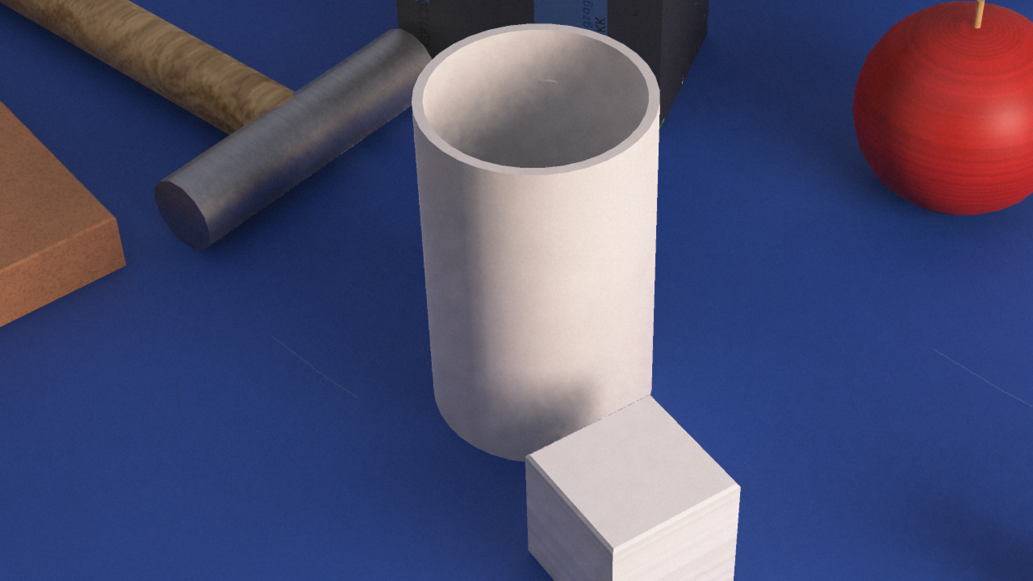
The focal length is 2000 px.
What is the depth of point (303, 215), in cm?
68.2
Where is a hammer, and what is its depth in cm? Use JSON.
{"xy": [239, 106], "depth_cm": 69.2}
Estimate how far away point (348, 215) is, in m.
0.681
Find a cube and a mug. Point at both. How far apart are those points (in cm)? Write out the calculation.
Cube: pixel (631, 503), depth ≈ 52.9 cm
Mug: pixel (537, 236), depth ≈ 53.5 cm
Offset in the image plane ≈ 7.5 cm
Depth offset = 53.5 - 52.9 = 0.6 cm
Total distance = √(offset in the image plane² + depth offset²) = √(7.5² + 0.6²) = 7.5 cm
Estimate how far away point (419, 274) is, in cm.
65.8
